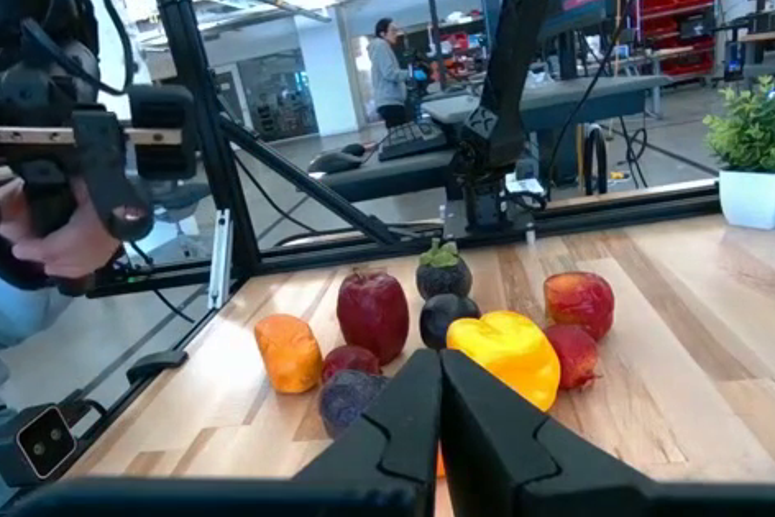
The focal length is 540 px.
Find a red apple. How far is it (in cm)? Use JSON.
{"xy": [578, 294], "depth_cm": 43.6}
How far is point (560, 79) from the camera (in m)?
1.488
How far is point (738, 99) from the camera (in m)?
0.601
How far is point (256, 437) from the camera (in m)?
0.416
